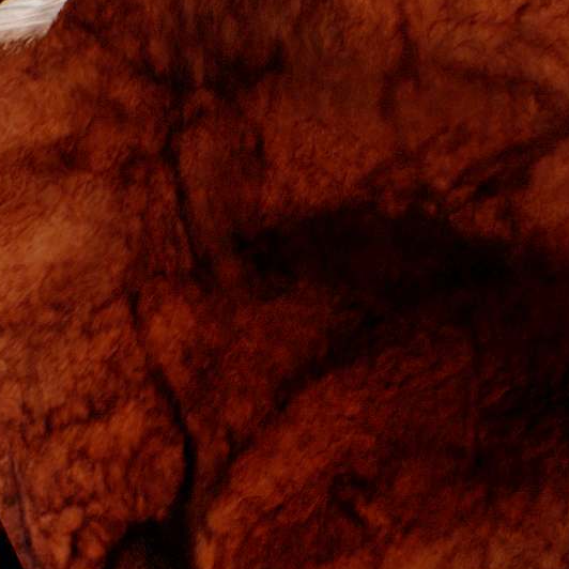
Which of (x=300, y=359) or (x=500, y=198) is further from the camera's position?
(x=300, y=359)

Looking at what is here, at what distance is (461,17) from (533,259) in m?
1.07

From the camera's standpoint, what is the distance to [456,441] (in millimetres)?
1605

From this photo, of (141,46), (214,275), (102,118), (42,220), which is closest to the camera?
(214,275)

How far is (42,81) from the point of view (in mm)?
2966

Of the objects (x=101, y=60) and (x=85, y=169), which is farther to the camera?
(x=85, y=169)

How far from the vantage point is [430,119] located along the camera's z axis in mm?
1596

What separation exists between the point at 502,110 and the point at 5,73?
403cm

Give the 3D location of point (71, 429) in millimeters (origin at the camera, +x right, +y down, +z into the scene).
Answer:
(-1729, 1177, 2751)

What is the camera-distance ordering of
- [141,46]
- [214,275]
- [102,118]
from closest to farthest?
[214,275] → [141,46] → [102,118]

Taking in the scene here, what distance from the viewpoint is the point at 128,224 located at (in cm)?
294

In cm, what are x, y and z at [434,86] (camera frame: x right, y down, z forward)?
(68, -90, 156)

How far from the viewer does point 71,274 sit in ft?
10.2

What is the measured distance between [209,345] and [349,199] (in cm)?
129

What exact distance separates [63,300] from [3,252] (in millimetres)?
710

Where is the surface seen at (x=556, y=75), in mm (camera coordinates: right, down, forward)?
(1062, -815, 1351)

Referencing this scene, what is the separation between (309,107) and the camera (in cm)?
185

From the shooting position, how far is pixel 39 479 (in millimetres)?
2847

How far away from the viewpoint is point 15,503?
2952 millimetres

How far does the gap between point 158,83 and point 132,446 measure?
2672 millimetres

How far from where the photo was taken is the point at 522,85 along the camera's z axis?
1411 mm

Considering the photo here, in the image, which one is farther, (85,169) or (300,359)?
(85,169)

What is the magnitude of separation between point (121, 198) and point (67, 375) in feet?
5.21
